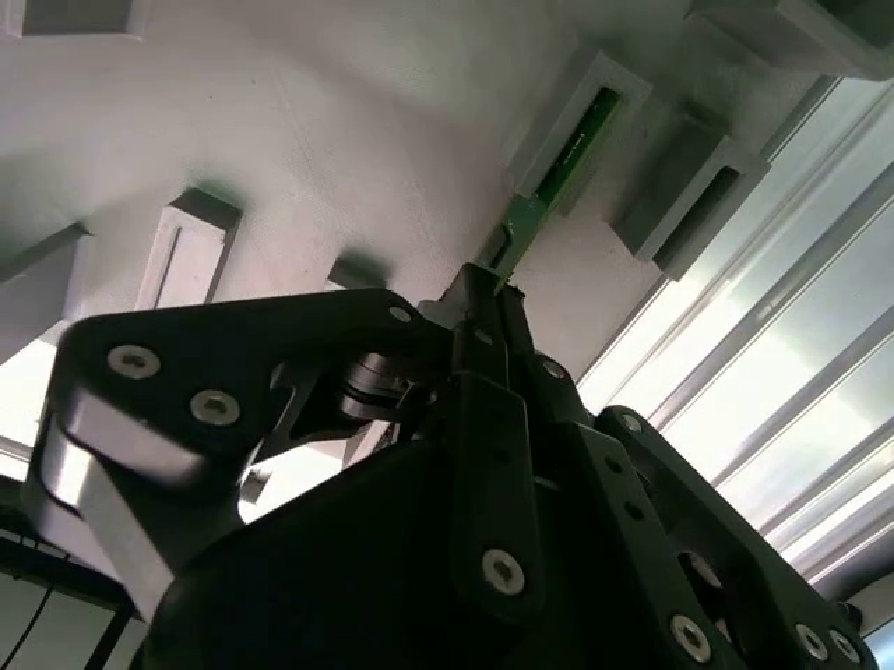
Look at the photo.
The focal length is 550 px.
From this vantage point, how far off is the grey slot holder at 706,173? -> 13.3 centimetres
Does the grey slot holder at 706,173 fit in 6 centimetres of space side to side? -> yes
